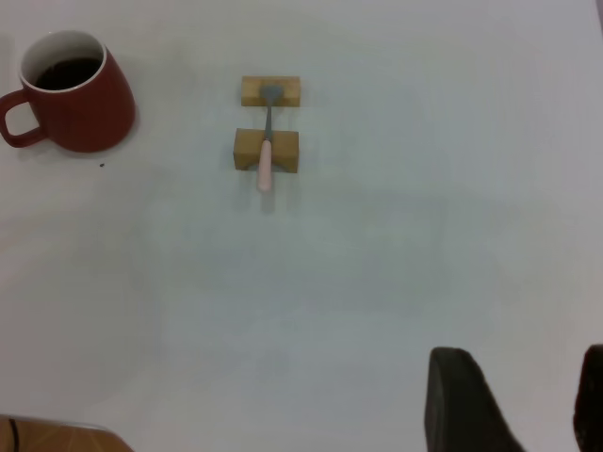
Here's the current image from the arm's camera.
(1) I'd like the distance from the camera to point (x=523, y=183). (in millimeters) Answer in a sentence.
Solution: Relative to the camera, point (x=523, y=183) sits at a depth of 560 millimeters.
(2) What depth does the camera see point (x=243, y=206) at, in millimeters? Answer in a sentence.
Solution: Along the camera's viewing axis, point (x=243, y=206) is 543 millimeters out.
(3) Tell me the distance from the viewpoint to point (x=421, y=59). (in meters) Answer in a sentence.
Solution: The camera sees point (x=421, y=59) at a depth of 0.635 meters.
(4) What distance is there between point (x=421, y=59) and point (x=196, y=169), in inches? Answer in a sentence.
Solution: Going straight from point (x=421, y=59) to point (x=196, y=169) covers 10.9 inches.
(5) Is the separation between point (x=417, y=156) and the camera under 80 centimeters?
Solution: yes
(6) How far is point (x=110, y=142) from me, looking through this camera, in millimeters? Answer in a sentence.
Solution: From the lens, point (x=110, y=142) is about 566 millimeters away.
